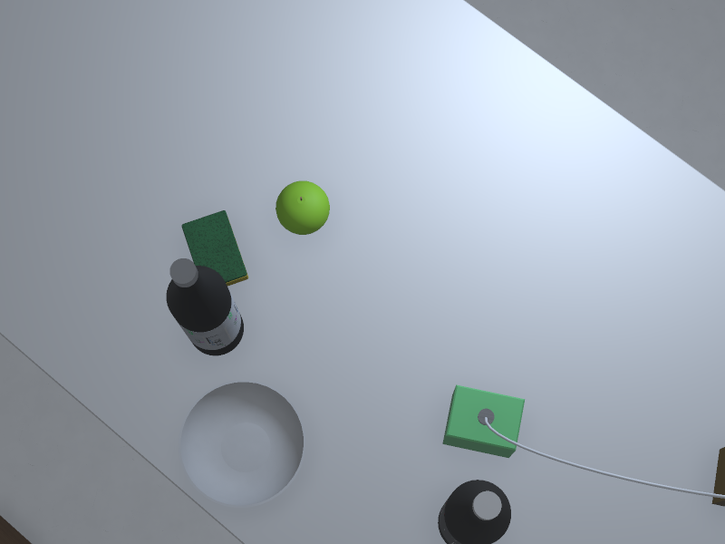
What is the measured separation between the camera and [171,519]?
2.353m

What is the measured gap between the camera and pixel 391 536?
1588 millimetres

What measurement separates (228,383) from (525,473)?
0.409 m

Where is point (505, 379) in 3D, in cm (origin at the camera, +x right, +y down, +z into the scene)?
(19.3, 14.5, 164.1)

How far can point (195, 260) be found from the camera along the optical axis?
1662 millimetres

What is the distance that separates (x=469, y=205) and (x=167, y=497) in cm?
100.0

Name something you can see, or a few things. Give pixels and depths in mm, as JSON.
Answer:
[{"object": "sponge", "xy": [216, 247], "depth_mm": 1667}]

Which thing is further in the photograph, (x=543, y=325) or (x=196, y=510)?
(x=196, y=510)

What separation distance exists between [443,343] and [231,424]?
30.7 centimetres

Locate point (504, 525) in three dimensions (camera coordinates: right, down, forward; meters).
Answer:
(0.163, 0.291, 1.394)

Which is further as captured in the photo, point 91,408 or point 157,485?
point 157,485

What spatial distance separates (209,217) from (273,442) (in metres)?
0.323

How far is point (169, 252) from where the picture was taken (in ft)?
5.552

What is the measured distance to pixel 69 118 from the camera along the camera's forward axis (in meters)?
1.746

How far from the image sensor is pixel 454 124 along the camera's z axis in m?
1.738

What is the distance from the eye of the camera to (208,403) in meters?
1.607

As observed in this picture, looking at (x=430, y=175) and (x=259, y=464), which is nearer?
(x=259, y=464)

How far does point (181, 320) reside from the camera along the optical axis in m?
1.472
